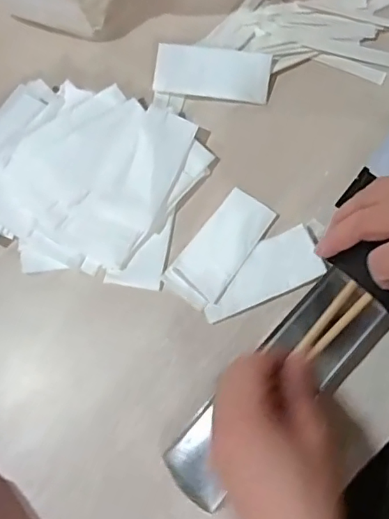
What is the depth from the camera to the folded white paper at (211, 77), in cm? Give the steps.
Edges: (154, 69), (270, 80)
Actual span across the view ≈ 10.1 cm
Span in the image = √((270 − 154)² + (80 − 69)²) = 117 px
Focal length ≈ 510 px
Depth = focal length × actual span ÷ span in the image = 510 × 10.1 ÷ 117 = 44.0 cm
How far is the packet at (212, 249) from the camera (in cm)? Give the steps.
Edges: (254, 198), (182, 297)
Actual span across the view ≈ 9.9 cm
Span in the image = √((254 − 182)² + (297 − 198)²) = 122 px
Depth = focal length × actual span ÷ span in the image = 510 × 9.9 ÷ 122 = 41.4 cm
